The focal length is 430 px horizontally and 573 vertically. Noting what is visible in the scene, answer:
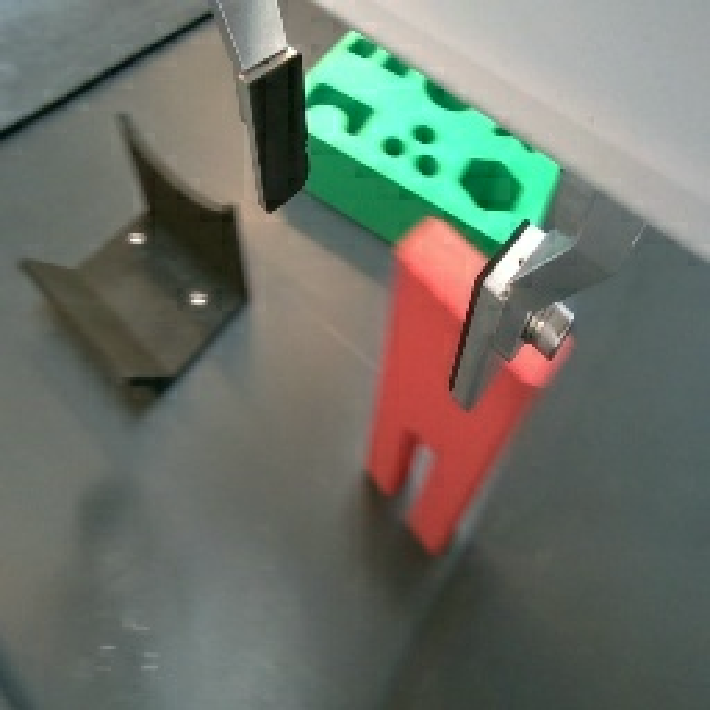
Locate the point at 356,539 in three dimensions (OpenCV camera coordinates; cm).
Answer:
(0.6, 8.6, 26.9)

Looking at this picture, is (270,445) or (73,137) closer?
(270,445)

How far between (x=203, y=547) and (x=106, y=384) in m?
0.120

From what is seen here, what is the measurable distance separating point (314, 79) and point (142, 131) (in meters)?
0.179

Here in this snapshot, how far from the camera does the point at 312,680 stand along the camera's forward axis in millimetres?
234

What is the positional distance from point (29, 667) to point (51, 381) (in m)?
0.140

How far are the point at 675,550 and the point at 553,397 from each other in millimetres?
120

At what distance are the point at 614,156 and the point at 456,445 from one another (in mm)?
143

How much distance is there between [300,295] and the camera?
0.350m

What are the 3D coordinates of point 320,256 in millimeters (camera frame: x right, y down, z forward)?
(-23, -63, 370)

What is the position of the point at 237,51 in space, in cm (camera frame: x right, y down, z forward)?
(-3.4, -7.0, 13.2)

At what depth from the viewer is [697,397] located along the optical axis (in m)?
0.228

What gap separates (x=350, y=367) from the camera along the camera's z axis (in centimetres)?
32.3

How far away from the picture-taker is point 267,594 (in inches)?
9.92

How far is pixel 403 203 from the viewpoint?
349mm

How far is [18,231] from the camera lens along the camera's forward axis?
1.192 feet

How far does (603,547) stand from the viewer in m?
0.207

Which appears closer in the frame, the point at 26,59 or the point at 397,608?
the point at 397,608

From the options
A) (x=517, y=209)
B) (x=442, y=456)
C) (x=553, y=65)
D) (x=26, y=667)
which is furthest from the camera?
(x=517, y=209)

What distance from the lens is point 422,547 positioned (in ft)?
0.880

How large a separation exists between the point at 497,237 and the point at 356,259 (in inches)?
4.54

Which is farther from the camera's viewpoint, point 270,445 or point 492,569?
point 270,445

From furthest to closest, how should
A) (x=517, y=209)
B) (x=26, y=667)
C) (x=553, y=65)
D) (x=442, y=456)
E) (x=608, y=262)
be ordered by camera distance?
(x=517, y=209) → (x=26, y=667) → (x=442, y=456) → (x=608, y=262) → (x=553, y=65)
